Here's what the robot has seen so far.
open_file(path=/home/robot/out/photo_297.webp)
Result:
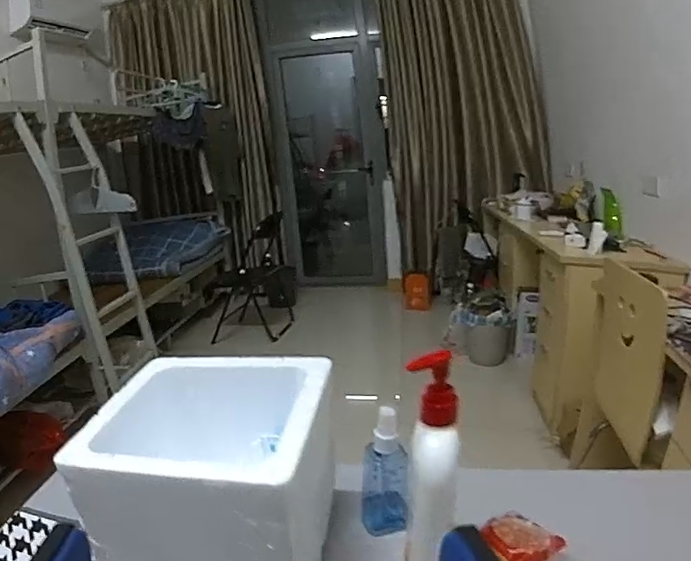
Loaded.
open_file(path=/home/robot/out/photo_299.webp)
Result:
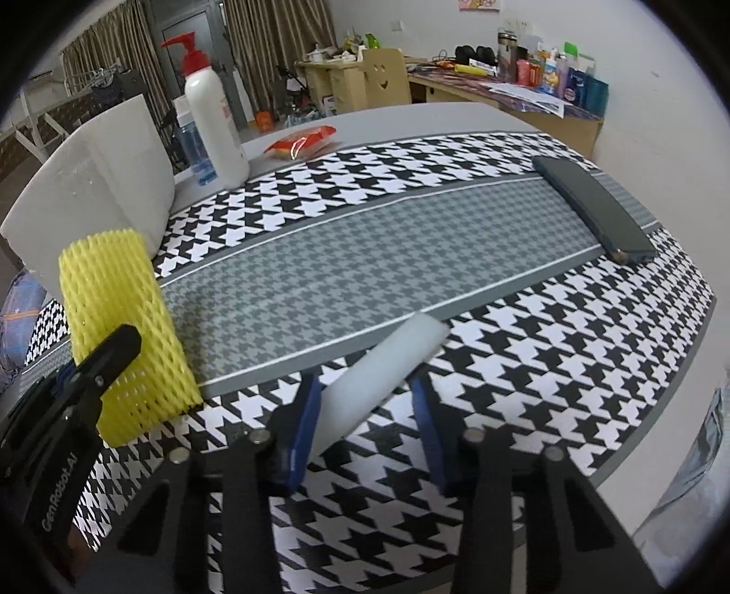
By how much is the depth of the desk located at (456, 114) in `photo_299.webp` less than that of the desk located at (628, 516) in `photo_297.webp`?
0.06 m
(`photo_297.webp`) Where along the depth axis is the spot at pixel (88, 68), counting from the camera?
3.46 m
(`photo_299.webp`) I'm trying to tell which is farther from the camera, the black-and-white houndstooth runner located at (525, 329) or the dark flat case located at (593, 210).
the dark flat case
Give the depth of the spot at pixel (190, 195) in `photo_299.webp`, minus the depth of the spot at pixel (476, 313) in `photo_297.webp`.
-2.26 m
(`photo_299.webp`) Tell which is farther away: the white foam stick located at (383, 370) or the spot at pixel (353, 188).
the spot at pixel (353, 188)
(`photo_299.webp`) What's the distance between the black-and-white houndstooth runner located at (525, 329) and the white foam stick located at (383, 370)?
0.09 m
